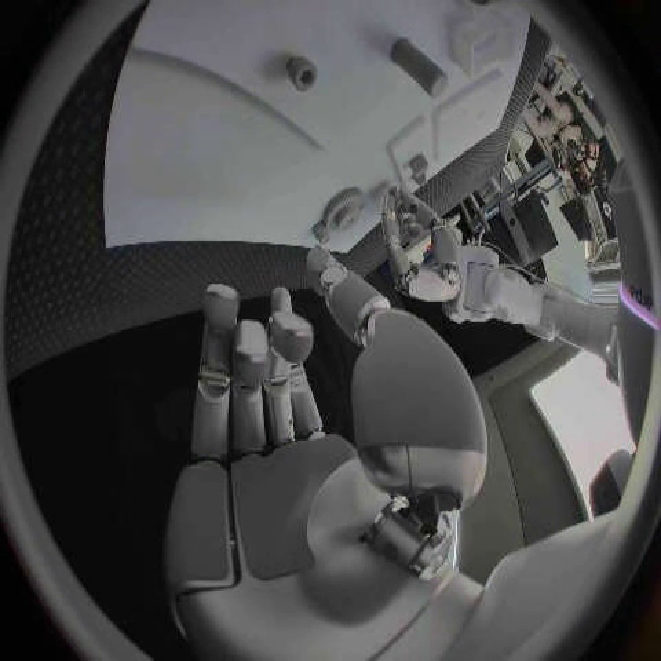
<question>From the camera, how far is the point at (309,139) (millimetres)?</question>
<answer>Around 116 mm.</answer>
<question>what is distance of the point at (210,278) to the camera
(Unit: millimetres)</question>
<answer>Around 197 mm.</answer>
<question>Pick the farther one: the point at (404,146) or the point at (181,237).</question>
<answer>The point at (404,146).</answer>
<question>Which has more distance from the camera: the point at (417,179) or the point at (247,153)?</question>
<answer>The point at (417,179).</answer>
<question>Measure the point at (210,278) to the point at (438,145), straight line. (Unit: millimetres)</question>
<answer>Around 337 mm.</answer>
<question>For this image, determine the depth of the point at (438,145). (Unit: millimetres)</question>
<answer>Around 179 mm.</answer>
